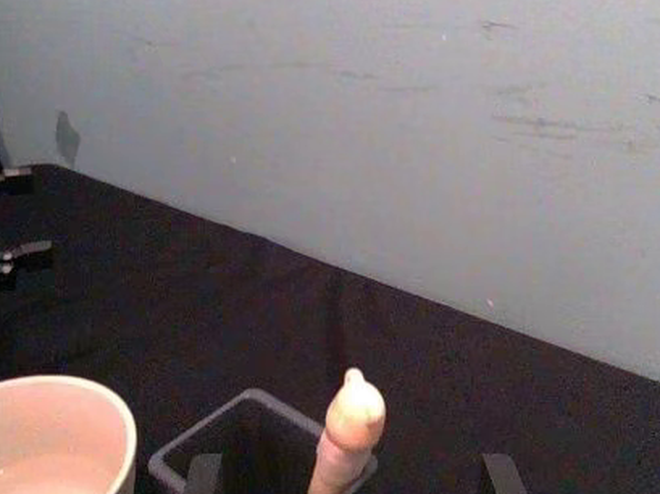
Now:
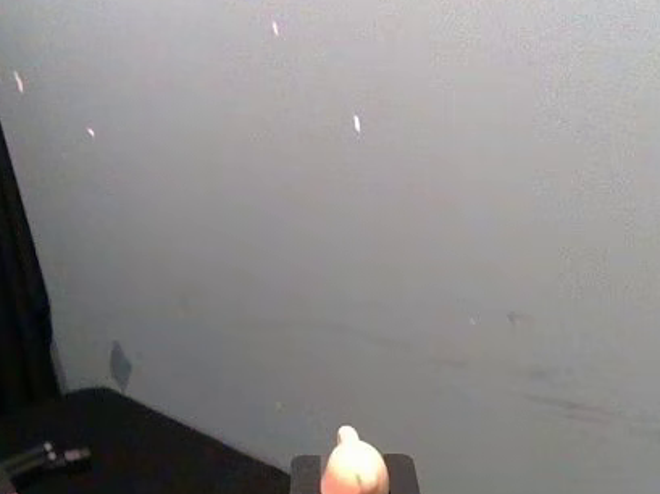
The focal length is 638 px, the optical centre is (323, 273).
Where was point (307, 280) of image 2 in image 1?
[266, 9]
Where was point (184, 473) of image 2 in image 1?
[137, 232]
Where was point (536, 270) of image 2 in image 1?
out of view
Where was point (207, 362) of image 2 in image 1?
[159, 121]
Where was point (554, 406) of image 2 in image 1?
[522, 125]
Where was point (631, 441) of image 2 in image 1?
[598, 155]
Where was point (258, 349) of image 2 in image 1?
[214, 99]
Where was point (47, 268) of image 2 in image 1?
out of view
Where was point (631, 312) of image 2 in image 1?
[617, 5]
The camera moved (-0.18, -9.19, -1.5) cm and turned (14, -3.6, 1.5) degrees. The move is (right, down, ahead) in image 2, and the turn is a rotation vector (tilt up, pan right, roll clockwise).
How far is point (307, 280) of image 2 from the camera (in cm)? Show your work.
In image 1: (266, 9)
Lens distortion: small
Without the rotation = (266, 9) rotated by (-14, 3.6, -1.5) degrees = (304, 179)
Parallax in y = 179 - 280 = -101 px
Pixels from centre = 179 - 273 = -94 px
Depth = (focal length × move down - pixels from centre × move ahead) / parallax = (638 × (-9.19) - (-94) × (-1.5)) / (-101) = (-5863.22 - 141) / (-101) = -6004.22 / (-101) = 59.4 cm
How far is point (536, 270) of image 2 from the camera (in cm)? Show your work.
In image 1: out of view, so can't triangulate
Estimated depth ≈ 42.7 cm
